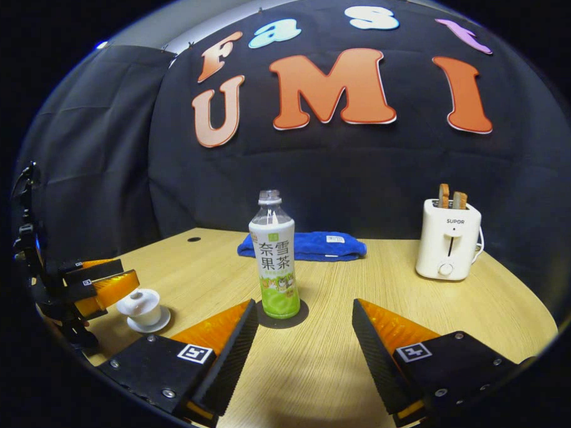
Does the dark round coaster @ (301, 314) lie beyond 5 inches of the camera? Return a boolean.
True
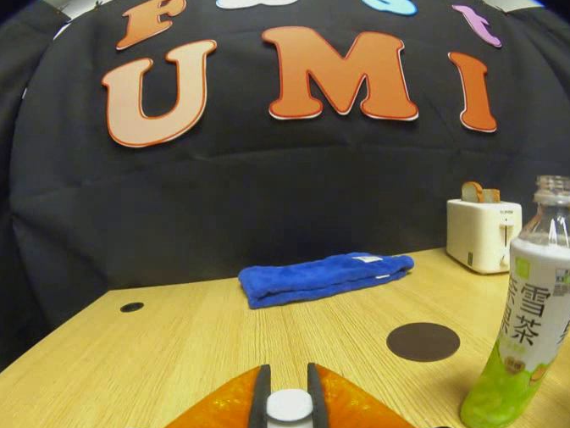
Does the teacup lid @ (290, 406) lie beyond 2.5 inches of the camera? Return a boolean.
True
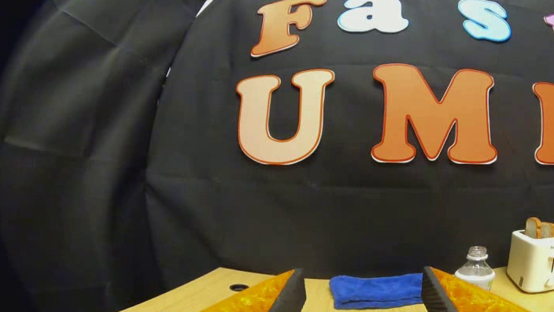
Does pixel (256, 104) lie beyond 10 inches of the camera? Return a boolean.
True
